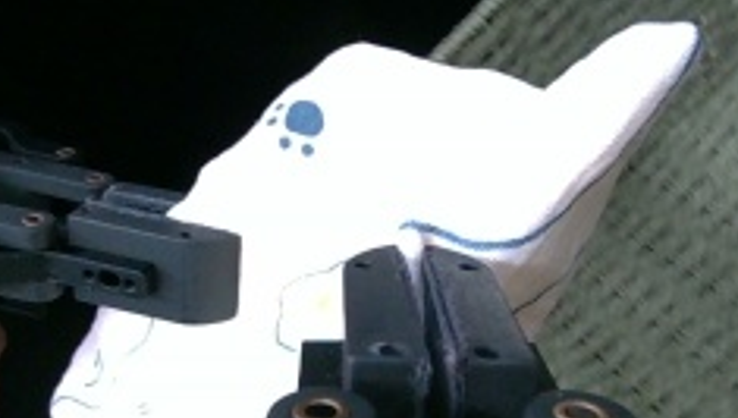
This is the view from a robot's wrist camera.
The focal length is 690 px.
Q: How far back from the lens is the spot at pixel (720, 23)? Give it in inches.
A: 12.4 in
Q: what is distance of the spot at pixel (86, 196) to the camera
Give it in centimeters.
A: 18.3 cm
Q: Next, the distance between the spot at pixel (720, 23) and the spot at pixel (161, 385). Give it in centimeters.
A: 28.5 cm
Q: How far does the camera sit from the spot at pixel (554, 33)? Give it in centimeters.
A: 27.9 cm
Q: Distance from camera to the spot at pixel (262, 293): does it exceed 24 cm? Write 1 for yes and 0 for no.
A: 0
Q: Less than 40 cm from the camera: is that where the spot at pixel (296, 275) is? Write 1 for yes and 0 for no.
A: 1
